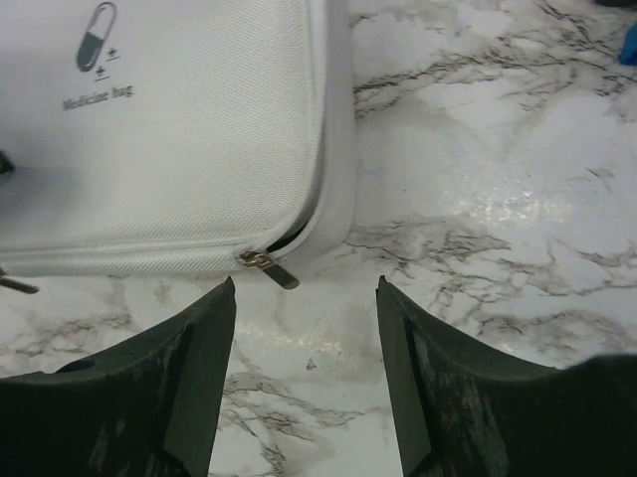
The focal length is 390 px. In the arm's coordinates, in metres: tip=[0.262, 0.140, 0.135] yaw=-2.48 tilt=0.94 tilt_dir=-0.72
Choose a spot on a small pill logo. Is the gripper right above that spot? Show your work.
Small pill logo: at (98, 30)
Spot straight below the gripper: (357, 276)
Offset right in the image: about -0.125 m
Offset up in the image: about 0.138 m
Image right, in the arm's axes = (cos(yaw), sin(yaw)) = (cos(-2.48), sin(-2.48)) = (-0.789, -0.614)
Image up, in the arm's axes = (-sin(yaw), cos(yaw)) = (0.614, -0.789)
Move = offset right * image right + offset up * image up = -0.125 * (-0.789, -0.614) + 0.138 * (0.614, -0.789) = (0.183, -0.032) m
New position = tip + move = (0.262, 0.140) + (0.183, -0.032) = (0.445, 0.108) m
Length of the move = sqrt(0.183^2 + (-0.032)^2) = 0.186 m
Lined up (within 0.02 m)? 0.186 >= 0.02, so no
